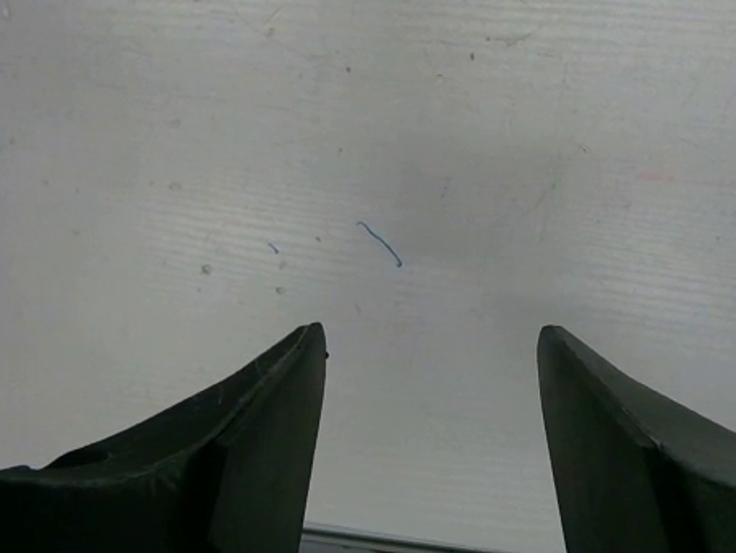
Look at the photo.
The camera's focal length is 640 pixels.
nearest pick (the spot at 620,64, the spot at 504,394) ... spot at 620,64
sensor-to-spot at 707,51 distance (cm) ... 20.9
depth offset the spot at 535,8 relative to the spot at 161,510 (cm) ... 15.2
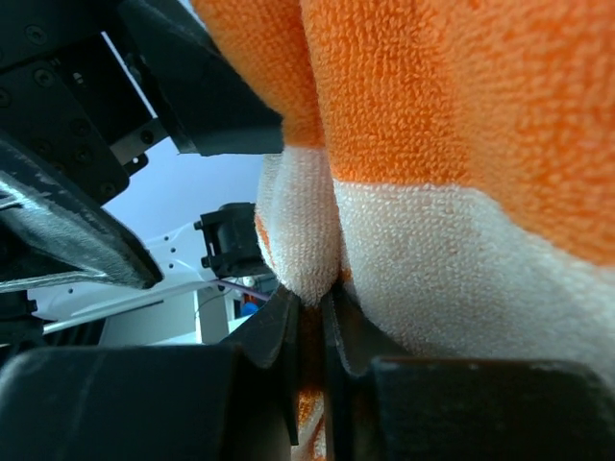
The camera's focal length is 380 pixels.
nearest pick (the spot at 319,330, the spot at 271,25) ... spot at 271,25
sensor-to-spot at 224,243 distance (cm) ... 44.0
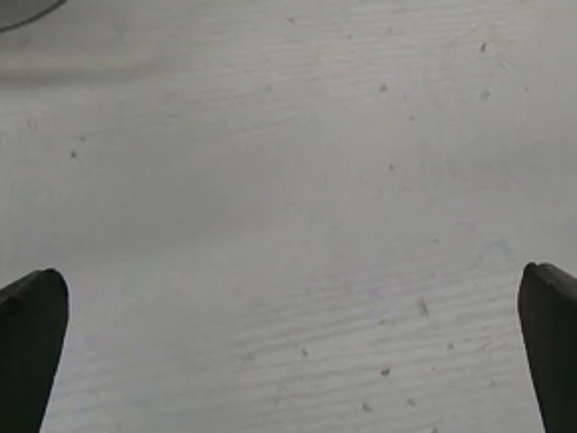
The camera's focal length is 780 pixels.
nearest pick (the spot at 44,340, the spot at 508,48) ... spot at 44,340
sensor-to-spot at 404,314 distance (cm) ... 30.5
